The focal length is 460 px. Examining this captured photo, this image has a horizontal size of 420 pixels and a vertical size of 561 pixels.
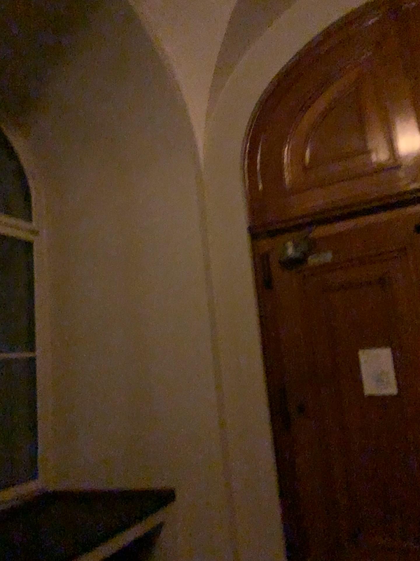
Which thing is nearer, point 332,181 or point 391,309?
point 391,309

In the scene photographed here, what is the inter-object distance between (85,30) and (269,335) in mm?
2674

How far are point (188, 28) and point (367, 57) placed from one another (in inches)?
54.8

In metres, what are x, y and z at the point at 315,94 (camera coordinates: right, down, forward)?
(0.83, -1.42, 3.66)

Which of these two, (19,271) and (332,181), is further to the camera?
(19,271)

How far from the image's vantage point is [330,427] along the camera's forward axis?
10.6ft

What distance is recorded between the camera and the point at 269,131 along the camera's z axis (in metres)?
3.78

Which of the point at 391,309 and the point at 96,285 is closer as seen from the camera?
the point at 391,309

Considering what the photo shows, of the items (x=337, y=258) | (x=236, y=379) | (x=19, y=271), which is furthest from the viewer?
(x=19, y=271)

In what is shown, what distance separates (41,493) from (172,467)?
1042 mm

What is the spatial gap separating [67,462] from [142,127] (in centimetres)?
280

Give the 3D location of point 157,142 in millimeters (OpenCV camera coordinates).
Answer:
(-429, -1097, 3869)

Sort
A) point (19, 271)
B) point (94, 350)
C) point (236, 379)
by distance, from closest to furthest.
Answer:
point (236, 379) → point (94, 350) → point (19, 271)

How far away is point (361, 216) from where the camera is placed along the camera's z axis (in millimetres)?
3254

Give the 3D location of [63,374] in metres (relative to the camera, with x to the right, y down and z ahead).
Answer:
(-1.21, 0.83, 3.85)

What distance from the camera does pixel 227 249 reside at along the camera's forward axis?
3.73 metres

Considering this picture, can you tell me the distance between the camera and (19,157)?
4.12m

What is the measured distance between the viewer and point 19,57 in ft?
11.8

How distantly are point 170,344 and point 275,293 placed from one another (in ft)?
2.97

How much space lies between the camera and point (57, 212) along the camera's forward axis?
4.14 meters

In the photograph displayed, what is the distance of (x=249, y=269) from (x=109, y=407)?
1566mm

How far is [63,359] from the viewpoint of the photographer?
387cm

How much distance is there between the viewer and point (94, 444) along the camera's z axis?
3699mm
